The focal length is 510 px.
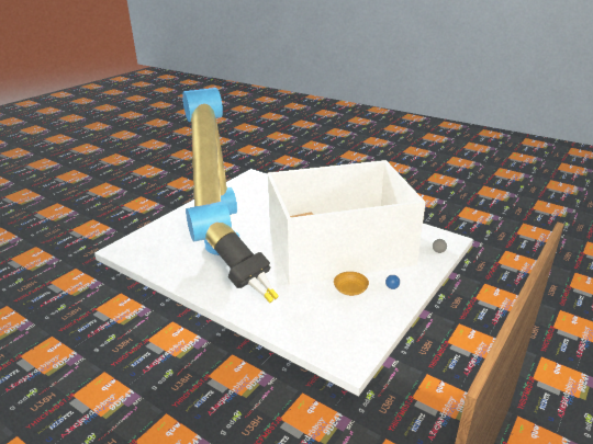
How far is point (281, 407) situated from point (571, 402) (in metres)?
1.093

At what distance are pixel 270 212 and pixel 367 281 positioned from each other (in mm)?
404

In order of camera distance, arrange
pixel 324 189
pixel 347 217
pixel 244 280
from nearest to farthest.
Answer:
pixel 244 280, pixel 347 217, pixel 324 189

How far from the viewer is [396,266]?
1541 millimetres

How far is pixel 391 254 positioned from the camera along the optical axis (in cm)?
151.2

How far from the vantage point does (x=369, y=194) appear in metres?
1.737

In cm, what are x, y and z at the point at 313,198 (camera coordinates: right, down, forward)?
(5.7, -7.6, 169.5)

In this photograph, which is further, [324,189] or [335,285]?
[324,189]

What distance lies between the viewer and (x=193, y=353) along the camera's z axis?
215.9cm

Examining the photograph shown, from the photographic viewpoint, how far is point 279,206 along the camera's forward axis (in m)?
1.472

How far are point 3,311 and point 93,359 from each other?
59.3 cm

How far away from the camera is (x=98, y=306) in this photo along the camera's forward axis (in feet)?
7.979

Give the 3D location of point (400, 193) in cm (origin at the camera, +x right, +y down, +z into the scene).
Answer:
(32.4, -8.9, 158.9)

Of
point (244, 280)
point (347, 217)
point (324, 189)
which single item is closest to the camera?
point (244, 280)

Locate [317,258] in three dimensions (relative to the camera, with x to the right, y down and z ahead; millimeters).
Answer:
(61, 103, 1455)

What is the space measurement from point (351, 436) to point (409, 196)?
88.6cm

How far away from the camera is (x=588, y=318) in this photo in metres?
2.294

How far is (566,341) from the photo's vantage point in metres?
2.172

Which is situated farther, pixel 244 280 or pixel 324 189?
pixel 324 189

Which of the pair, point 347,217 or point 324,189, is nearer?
point 347,217

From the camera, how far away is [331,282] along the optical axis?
1.491m

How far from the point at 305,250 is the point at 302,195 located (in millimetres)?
297

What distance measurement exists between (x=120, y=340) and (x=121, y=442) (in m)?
0.523
